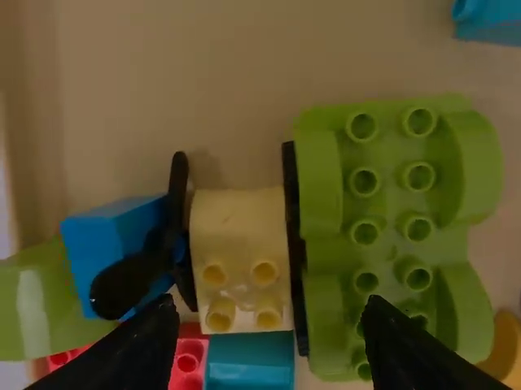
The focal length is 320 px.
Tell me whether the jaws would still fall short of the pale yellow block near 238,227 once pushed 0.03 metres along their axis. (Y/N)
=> N.
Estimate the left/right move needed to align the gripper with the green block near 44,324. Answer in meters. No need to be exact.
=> left 0.07
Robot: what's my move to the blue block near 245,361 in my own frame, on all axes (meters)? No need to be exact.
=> left 0.01, then down 0.03, then forward 0.01
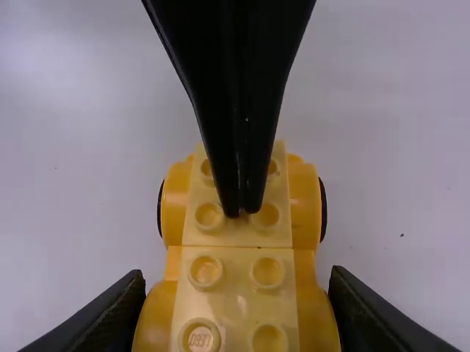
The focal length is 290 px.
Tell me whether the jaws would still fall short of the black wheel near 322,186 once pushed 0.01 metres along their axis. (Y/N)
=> Y.
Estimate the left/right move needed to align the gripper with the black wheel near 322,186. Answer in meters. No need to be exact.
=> right 0.03
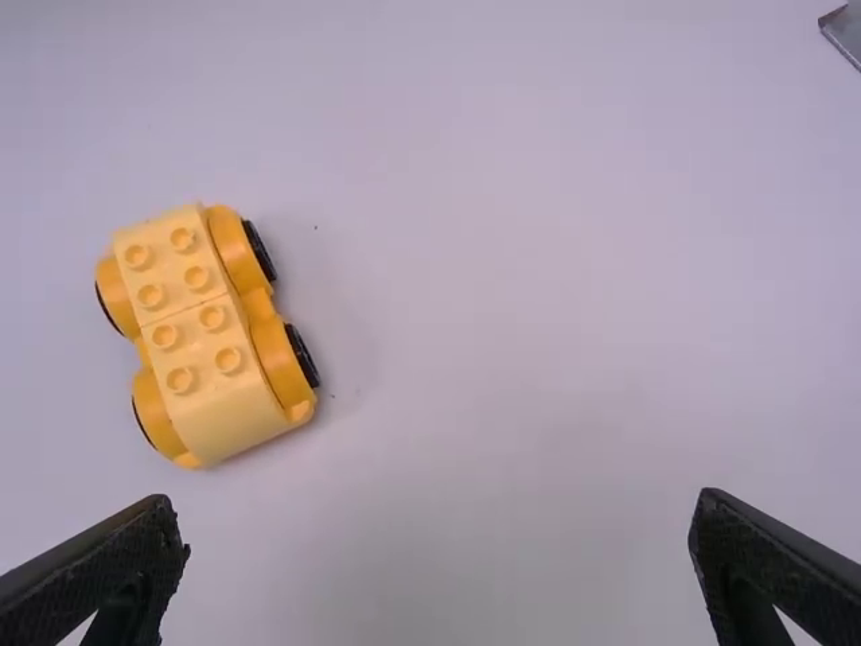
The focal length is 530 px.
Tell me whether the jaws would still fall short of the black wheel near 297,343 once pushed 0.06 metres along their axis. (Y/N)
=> Y.
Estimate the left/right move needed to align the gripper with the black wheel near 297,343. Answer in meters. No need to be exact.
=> left 0.05
